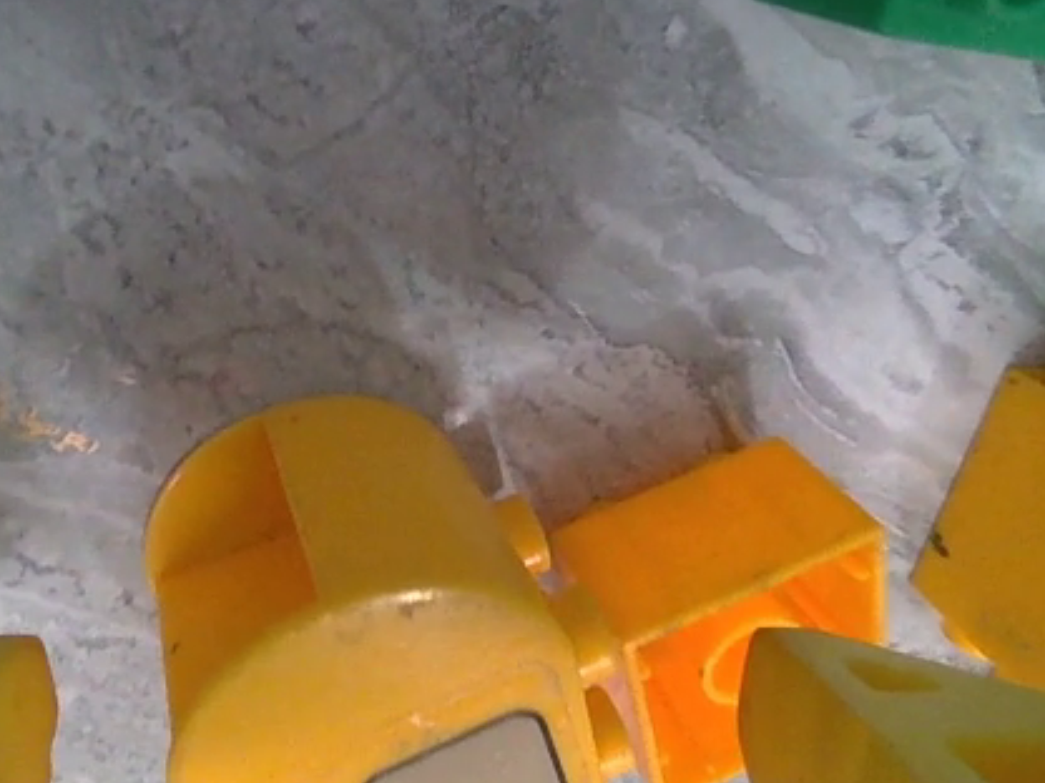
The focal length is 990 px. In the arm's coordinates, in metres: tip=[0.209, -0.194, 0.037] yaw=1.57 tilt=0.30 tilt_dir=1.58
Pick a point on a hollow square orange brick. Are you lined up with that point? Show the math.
Hollow square orange brick: pixel (722, 598)
Where the gripper would land: (392, 688)
Gap right in the picture ≈ 0.038 m
Gap up in the picture ≈ 0.000 m
Picture right, in the arm's axes = (cos(yaw), sin(yaw)) = (cos(1.57), sin(1.57)) = (0.001, 1.000)
Picture up, in the arm's axes = (-sin(yaw), cos(yaw)) = (-1.000, 0.001)
Move = gap right × picture right + gap up × picture up = 0.038 × (0.001, 1.000) + 0.000 × (-1.000, 0.001) = (0.000, 0.038) m
Goal = tip + move = (0.209, -0.194) + (0.000, 0.038) = (0.209, -0.156) m
Distance to move = √(0.000² + 0.038²) = 0.038 m
Lined up (within 0.02 m)? 0.038 ≥ 0.02, so no
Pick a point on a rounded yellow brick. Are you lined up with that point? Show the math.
Rounded yellow brick: pixel (320, 578)
Where the gripper would land: (392, 688)
Gap right in the picture ≈ -0.006 m
Gap up in the picture ≈ 0.017 m
Picture right, in the arm's axes = (cos(yaw), sin(yaw)) = (cos(1.57), sin(1.57)) = (0.001, 1.000)
Picture up, in the arm's axes = (-sin(yaw), cos(yaw)) = (-1.000, 0.001)
Move = gap right × picture right + gap up × picture up = -0.006 × (0.001, 1.000) + 0.017 × (-1.000, 0.001) = (-0.017, -0.006) m
Goal = tip + move = (0.209, -0.194) + (-0.017, -0.006) = (0.192, -0.200) m
Distance to move = √((-0.017)² + (-0.006)²) = 0.018 m
Lined up (within 0.02 m)? 0.018 < 0.02, so yes
